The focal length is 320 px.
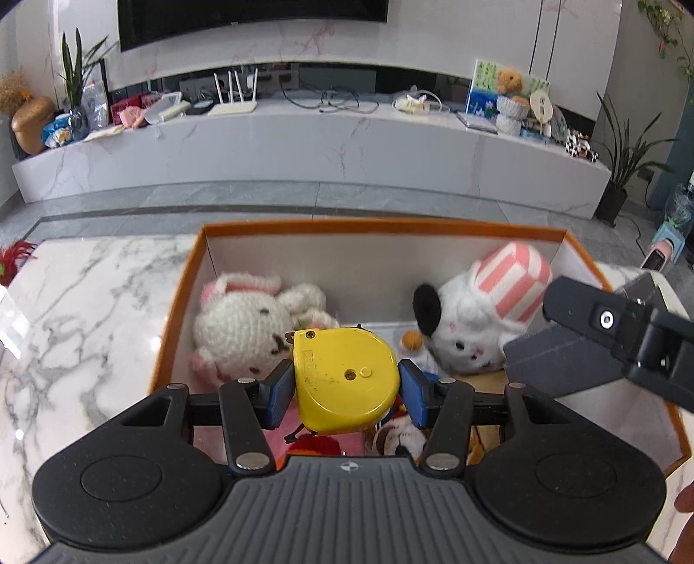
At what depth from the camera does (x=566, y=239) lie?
0.22 m

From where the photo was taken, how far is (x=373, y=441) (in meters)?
0.18

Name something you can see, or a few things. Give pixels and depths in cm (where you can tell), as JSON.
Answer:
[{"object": "white knitted bunny", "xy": [242, 326], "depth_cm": 15.8}, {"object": "yellow tape measure", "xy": [345, 379], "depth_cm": 12.5}, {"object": "orange-rimmed box", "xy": [381, 223], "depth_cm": 20.1}, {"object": "pink striped hat", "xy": [513, 280], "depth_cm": 18.6}, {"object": "grey box", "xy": [560, 364]}, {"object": "white marble table", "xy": [86, 304], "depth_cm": 27.2}]

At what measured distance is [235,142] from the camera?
1095mm

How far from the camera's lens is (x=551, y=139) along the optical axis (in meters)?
1.15

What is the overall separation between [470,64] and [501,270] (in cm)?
130.6

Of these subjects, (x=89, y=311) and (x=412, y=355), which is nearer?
(x=412, y=355)

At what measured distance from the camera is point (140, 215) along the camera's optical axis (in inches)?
41.59

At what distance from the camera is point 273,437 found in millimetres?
187

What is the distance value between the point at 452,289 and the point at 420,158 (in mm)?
1067

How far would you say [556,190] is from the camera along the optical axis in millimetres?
1174

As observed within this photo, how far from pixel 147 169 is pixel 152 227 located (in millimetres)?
361

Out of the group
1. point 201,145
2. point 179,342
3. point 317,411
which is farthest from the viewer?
point 201,145

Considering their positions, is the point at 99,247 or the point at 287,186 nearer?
the point at 99,247

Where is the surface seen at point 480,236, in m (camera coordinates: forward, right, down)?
(0.214, 0.094, -0.038)

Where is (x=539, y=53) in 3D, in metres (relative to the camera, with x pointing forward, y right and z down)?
(0.919, 0.818, -1.012)

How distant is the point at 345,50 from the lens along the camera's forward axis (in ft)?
3.38

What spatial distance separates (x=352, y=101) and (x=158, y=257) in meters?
1.13
